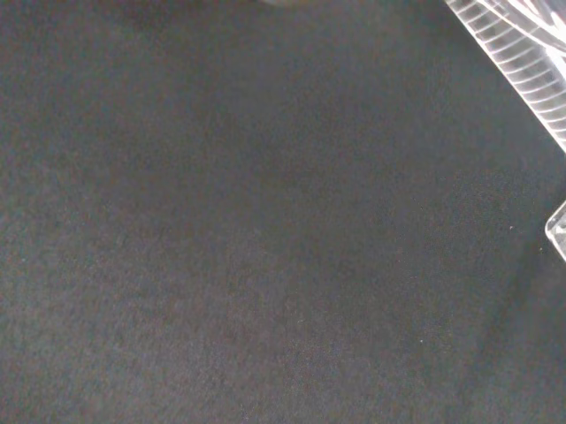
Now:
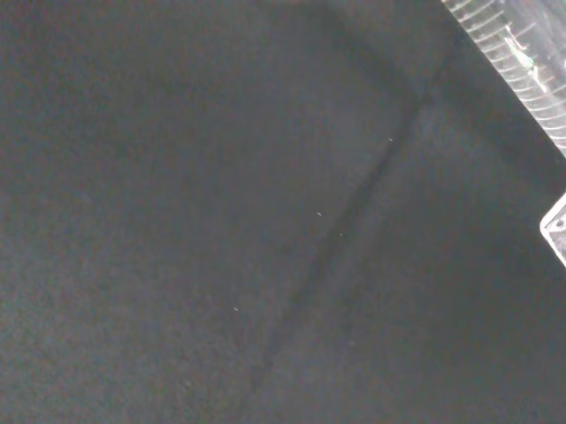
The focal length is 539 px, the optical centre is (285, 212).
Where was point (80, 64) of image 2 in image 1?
[242, 102]
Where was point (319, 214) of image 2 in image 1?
[510, 227]
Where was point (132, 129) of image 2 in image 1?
[295, 159]
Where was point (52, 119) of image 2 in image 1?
[221, 159]
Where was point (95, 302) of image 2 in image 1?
[275, 337]
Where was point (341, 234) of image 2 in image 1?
[541, 249]
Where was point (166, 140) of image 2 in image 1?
[330, 166]
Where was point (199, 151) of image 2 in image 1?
[364, 172]
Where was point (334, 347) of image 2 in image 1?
[548, 384]
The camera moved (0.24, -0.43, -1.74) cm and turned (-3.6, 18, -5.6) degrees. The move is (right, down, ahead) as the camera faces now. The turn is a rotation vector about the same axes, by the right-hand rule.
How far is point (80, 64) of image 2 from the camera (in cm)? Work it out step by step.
Same point in image 1: (242, 102)
Lens distortion: small
With the camera's turn undone = (242, 102) rotated by (3.6, -18, 5.6) degrees = (73, 43)
Shift in y = 43 - 64 = -21 px
Pixels from centre = 43 - 212 = -169 px
Depth = (focal length * move down - pixels from centre * move ahead) / shift = (539 * (-0.43) - (-169) * (-1.74)) / (-21) = (-231.77 - 294.06) / (-21) = -525.83 / (-21) = 25.0 cm
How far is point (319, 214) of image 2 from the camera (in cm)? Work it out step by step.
Same point in image 1: (510, 227)
Lens distortion: small
With the camera's turn undone = (510, 227) rotated by (3.6, -18, 5.6) degrees = (328, 205)
Shift in x = 328 - 319 = 9 px, too small to triangulate
Depth by eye ~ 29.2 cm
